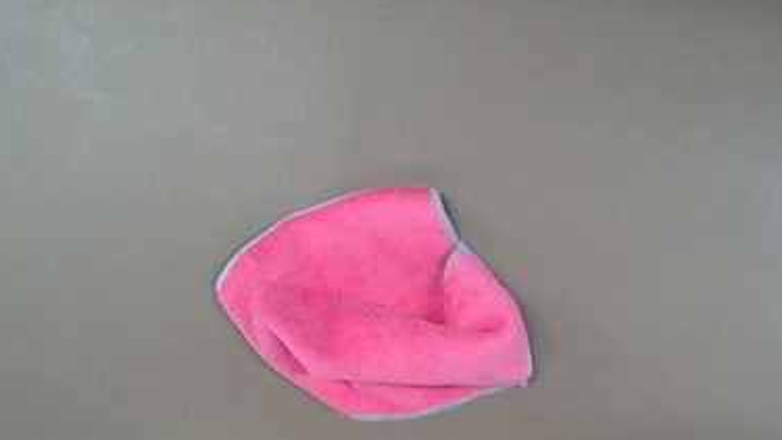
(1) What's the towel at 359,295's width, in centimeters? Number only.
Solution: 17.1
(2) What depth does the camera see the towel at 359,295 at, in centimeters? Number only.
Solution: 55.4
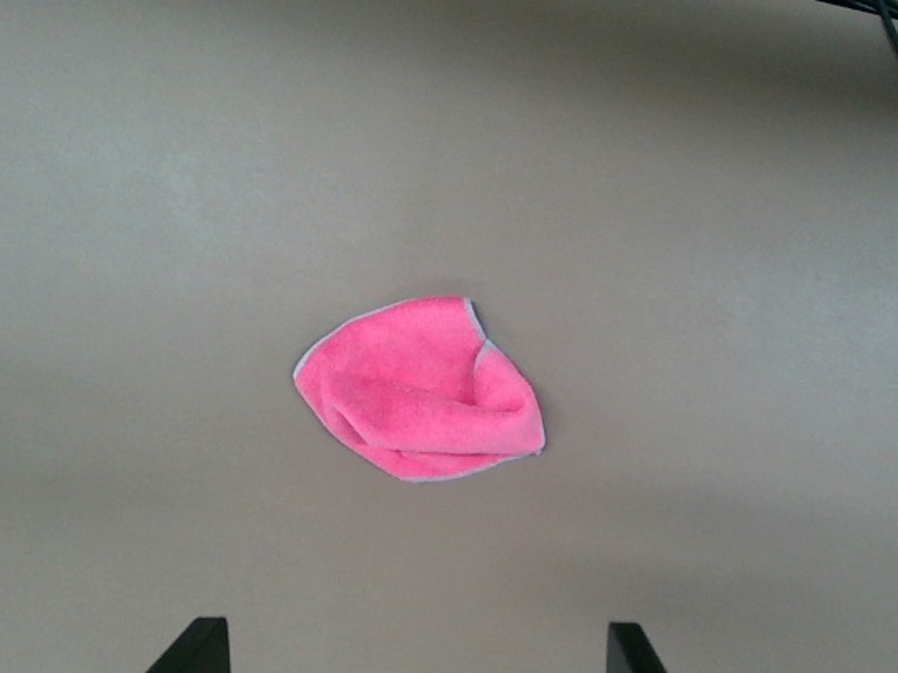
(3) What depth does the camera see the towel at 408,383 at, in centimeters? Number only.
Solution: 55.6
